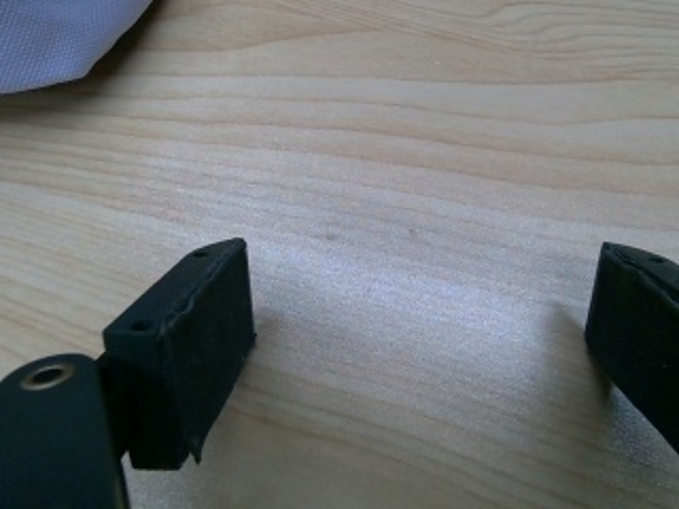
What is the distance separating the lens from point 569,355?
3.77 inches

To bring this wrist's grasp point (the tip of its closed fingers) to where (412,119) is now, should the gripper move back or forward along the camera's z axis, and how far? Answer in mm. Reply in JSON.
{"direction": "forward", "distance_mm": 19}

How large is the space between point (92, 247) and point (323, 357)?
0.211 ft

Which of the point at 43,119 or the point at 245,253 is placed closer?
the point at 245,253

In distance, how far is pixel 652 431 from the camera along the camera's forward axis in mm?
87

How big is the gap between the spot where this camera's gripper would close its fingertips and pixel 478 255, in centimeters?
1.7

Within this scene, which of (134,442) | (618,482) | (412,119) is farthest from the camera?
(412,119)

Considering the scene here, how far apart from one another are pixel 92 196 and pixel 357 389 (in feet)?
0.281

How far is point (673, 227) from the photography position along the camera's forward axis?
10.8 centimetres

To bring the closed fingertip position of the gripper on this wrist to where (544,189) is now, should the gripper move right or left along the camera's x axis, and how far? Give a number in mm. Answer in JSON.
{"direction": "right", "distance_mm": 34}

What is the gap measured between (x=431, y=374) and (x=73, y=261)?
0.089 metres

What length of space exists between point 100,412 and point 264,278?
0.201ft

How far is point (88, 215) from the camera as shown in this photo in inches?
4.83

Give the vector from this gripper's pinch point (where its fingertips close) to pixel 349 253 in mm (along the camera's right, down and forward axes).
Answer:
(-17, -9, 1)

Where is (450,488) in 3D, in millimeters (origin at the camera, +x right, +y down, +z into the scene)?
(21, 45, 86)

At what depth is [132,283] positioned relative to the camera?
0.113 metres

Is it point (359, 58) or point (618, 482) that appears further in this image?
point (359, 58)

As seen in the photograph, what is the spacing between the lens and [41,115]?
14.1cm

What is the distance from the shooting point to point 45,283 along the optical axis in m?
0.114

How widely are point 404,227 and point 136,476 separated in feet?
0.249

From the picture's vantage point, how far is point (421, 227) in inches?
4.48

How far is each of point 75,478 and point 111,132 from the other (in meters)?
0.114

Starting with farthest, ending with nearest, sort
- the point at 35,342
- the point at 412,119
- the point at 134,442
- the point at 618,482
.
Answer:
the point at 412,119, the point at 35,342, the point at 618,482, the point at 134,442

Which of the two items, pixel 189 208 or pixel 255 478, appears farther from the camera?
pixel 189 208

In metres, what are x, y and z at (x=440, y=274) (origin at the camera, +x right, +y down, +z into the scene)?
(0.024, 0.005, 0.107)

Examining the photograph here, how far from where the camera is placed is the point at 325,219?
0.117 m

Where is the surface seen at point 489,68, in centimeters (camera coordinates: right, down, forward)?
(4.6, -5.7, 13.8)
